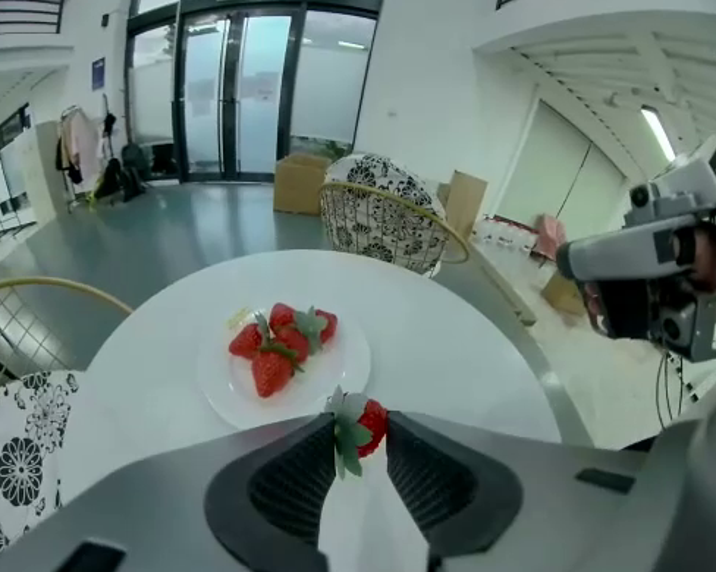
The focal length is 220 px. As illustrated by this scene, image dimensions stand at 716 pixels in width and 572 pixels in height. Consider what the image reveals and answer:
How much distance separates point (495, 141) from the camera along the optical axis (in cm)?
266.0

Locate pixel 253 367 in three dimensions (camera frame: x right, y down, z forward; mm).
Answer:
(-82, 63, 156)

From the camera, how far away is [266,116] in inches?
97.54

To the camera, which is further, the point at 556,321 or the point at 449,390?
the point at 556,321

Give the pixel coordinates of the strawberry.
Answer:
(366, 430)

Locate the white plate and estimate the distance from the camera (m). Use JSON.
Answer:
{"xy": [219, 390], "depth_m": 0.147}

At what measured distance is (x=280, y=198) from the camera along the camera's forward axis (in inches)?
85.63

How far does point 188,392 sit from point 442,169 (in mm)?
3546

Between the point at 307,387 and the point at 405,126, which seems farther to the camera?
the point at 405,126

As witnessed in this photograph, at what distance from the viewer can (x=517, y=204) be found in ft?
10.906

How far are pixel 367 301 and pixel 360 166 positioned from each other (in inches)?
14.26

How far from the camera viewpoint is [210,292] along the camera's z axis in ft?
0.802

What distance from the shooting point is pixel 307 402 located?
15.7 centimetres

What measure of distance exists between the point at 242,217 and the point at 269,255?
7.346 ft

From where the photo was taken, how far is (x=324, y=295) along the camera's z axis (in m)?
0.278

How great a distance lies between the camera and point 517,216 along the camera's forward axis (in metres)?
3.455

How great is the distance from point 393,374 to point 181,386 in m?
0.194

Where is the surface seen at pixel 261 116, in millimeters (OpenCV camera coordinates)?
(-1267, -2292, 2471)

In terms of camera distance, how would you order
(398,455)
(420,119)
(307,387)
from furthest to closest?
1. (420,119)
2. (307,387)
3. (398,455)
